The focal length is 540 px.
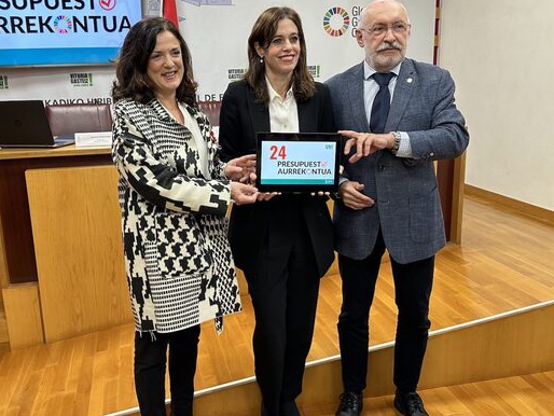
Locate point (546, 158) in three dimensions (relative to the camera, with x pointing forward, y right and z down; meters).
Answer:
(3.93, 1.88, -0.34)

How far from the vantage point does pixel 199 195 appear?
1451 millimetres

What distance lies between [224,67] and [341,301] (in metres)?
2.65

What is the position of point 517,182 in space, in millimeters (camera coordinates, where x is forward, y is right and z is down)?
(4210, 1802, -192)

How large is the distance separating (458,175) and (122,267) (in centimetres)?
204

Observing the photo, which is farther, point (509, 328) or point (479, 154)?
point (479, 154)

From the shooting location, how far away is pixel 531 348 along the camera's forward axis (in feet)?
8.05

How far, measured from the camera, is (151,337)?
1.56 m

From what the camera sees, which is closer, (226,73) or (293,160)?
(293,160)

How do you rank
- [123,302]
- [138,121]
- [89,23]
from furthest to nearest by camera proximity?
[89,23], [123,302], [138,121]

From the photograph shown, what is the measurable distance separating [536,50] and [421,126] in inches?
109

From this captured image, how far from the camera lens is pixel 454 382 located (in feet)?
7.68

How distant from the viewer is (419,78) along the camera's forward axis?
1.68m

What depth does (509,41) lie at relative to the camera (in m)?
4.16

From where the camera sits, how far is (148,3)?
430 centimetres

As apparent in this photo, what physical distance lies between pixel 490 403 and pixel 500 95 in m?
2.81

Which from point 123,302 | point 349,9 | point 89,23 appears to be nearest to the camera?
point 123,302

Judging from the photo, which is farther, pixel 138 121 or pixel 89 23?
pixel 89 23

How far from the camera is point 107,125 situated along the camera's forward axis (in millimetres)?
3598

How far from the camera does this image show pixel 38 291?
2.50 meters

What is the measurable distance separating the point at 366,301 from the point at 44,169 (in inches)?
61.1

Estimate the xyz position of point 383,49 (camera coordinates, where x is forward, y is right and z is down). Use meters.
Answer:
(1.62, 0.31, -0.47)

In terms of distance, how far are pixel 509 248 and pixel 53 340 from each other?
103 inches
